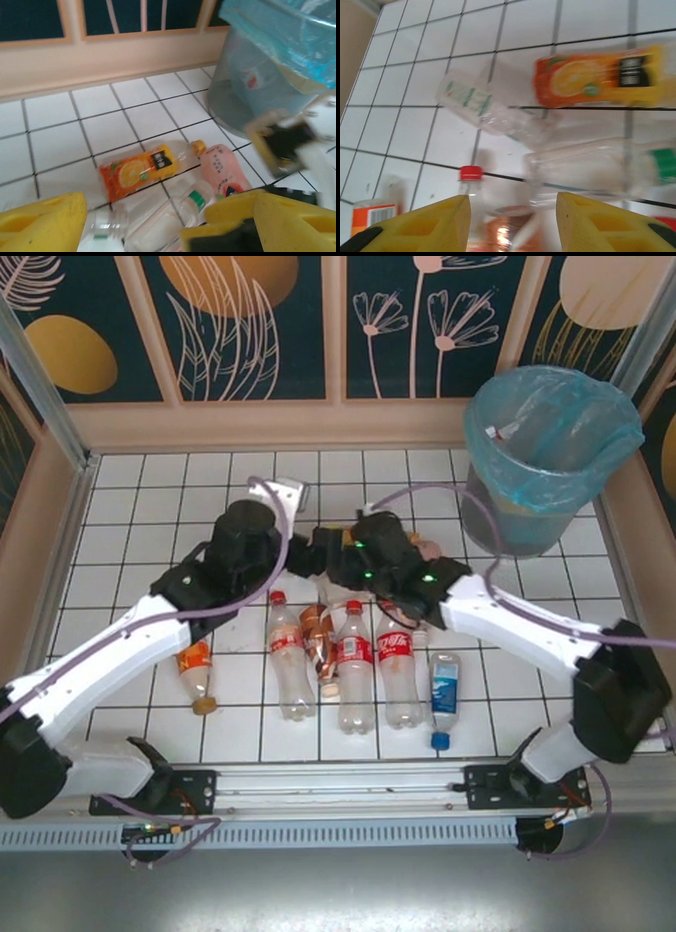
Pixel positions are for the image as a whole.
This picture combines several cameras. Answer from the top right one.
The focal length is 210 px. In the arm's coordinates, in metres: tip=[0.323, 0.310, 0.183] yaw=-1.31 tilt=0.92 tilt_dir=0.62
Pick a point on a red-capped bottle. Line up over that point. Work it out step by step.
Red-capped bottle: at (471, 173)
Where the gripper would land: (574, 207)
Offset right in the image ~ -0.114 m
Offset up in the image ~ 0.042 m
Image right, in the arm's axes = (cos(yaw), sin(yaw)) = (cos(-1.31), sin(-1.31)) = (0.258, -0.966)
Image up, in the arm's axes = (-sin(yaw), cos(yaw)) = (0.966, 0.258)
Move = offset right * image right + offset up * image up = -0.114 * (0.258, -0.966) + 0.042 * (0.966, 0.258) = (0.011, 0.121) m
Target = tip + move = (0.323, 0.310) + (0.011, 0.121) = (0.334, 0.431) m
Distance to move = sqrt(0.011**2 + 0.121**2) = 0.121 m
Lined up already (within 0.02 m)? 0.121 >= 0.02, so no
